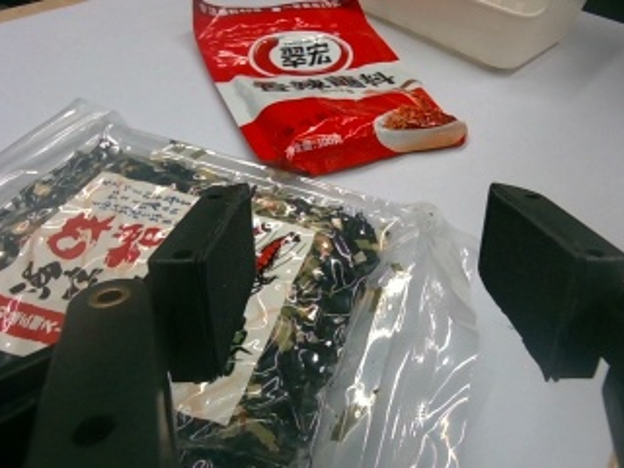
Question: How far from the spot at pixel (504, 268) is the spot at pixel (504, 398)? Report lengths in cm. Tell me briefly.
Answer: Looks like 10.2cm.

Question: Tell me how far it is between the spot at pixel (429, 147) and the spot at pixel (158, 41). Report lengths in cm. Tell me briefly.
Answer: Best guess: 24.4cm.

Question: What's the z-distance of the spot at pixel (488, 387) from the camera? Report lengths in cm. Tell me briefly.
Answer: It's roughly 17.5cm from the lens.

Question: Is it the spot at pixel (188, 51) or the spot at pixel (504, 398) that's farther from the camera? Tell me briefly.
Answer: The spot at pixel (188, 51) is farther.

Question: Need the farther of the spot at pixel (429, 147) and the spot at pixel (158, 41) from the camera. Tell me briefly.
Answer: The spot at pixel (158, 41), by depth.

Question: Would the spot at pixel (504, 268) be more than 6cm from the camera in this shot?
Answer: yes

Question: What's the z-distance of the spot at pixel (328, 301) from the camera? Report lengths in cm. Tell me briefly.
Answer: Approximately 18.6cm.

